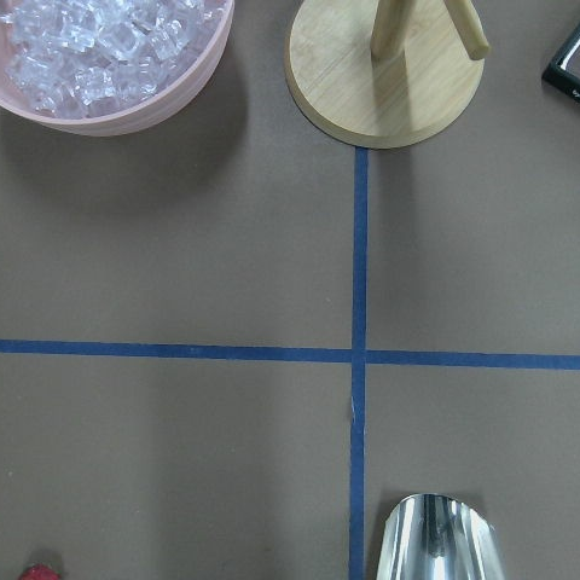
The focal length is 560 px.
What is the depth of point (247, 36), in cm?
44.9
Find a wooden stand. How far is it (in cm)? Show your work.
Pixel: (382, 71)
Edges: (286, 74), (481, 74)
Size in pixels = 481 − 286 = 195 px
Actual size ≈ 14.5 cm
Distance = focal length × actual size ÷ size in pixels = 560 × 14.5 ÷ 195 = 41.6 cm
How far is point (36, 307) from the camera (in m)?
0.438
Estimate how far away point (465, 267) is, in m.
0.411
